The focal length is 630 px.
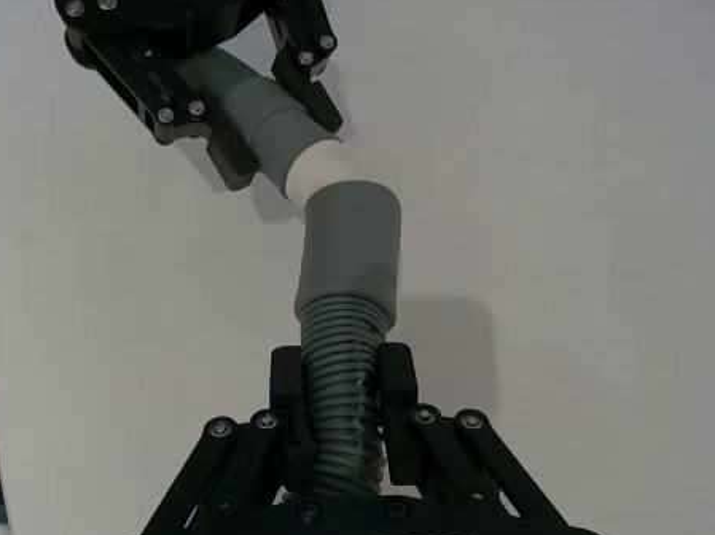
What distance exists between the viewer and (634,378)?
24.7cm

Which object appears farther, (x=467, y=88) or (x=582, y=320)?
(x=467, y=88)

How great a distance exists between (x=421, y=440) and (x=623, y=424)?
0.127m

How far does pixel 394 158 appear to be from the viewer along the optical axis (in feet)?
1.018

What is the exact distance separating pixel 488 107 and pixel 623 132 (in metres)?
0.067

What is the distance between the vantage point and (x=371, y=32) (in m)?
0.361

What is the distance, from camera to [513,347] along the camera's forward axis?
10.00 inches

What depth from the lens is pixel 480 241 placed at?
0.929 feet

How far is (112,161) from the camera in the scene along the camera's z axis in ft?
0.994

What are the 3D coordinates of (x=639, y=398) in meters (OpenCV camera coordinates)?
(0.107, 0.050, 0.243)

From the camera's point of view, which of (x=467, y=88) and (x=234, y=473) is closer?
(x=234, y=473)

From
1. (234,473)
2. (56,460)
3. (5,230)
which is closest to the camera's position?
(234,473)

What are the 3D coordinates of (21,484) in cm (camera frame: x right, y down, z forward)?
(-12.4, 8.0, 21.8)

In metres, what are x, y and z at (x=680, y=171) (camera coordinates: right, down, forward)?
(0.151, -0.045, 0.304)

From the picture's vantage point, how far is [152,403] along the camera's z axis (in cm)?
23.5

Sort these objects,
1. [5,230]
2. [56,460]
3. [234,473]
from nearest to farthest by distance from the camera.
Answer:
[234,473] → [56,460] → [5,230]

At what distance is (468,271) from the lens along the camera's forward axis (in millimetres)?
274

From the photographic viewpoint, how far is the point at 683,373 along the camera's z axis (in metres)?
0.249

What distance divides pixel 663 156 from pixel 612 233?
56 mm

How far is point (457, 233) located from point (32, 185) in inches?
8.02

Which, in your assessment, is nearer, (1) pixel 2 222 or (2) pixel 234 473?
(2) pixel 234 473

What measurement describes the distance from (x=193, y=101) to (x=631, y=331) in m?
0.190

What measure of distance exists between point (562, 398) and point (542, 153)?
12.6 cm
